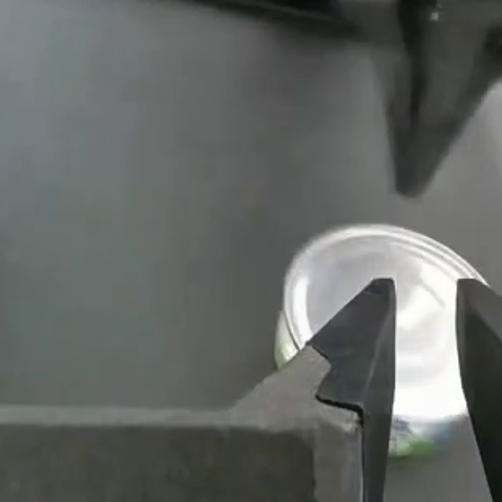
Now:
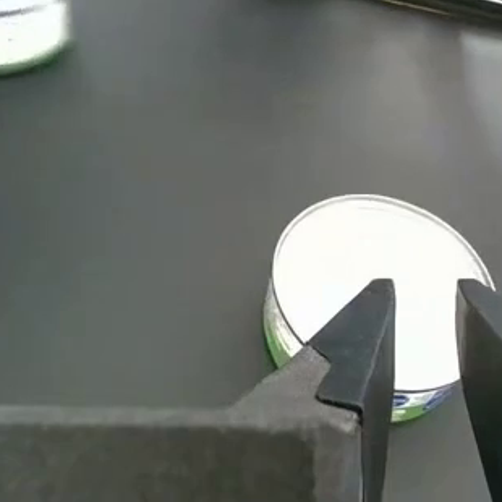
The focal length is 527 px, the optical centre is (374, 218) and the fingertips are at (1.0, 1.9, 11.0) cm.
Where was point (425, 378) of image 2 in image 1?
[432, 410]
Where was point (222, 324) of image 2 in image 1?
[233, 354]
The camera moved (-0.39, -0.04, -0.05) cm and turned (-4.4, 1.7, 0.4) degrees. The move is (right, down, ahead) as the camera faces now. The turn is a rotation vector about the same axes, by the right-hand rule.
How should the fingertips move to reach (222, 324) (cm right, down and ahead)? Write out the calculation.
In image 1: (233, 354)
Lens distortion: too large to triangulate
Estimated depth: about 19.7 cm
Right of the camera = (x - centre x) * depth / focal length = (222 - 374) * 19.7 / 527 = -5.7 cm
Down from the camera = (y - centre y) * depth / focal length = (324 - 218) * 19.7 / 527 = 4.0 cm
From the fingertips = (right, down, depth) - fingertips = (-5.7, 4.0, 19.7) - (1.0, 1.9, 11.0) = (-6.7, 2.1, 8.7) cm
Between the fingers? no
